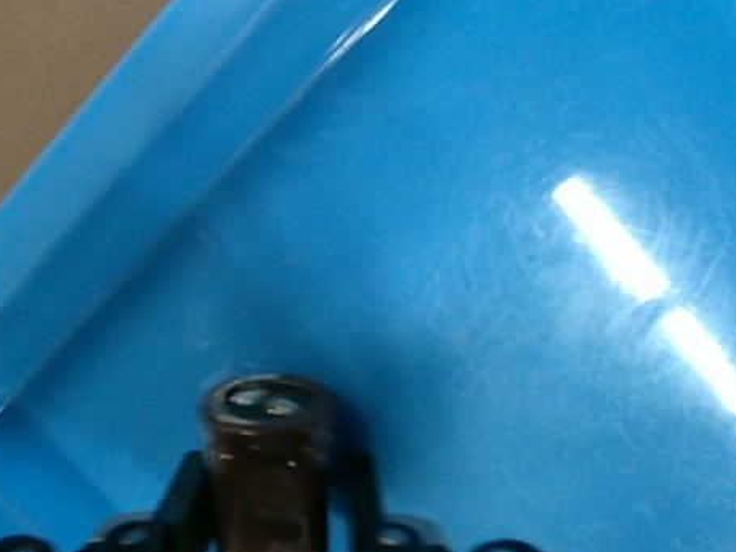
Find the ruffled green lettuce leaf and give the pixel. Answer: I can't spot any ruffled green lettuce leaf.
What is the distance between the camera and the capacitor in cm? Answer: roughly 13.1cm
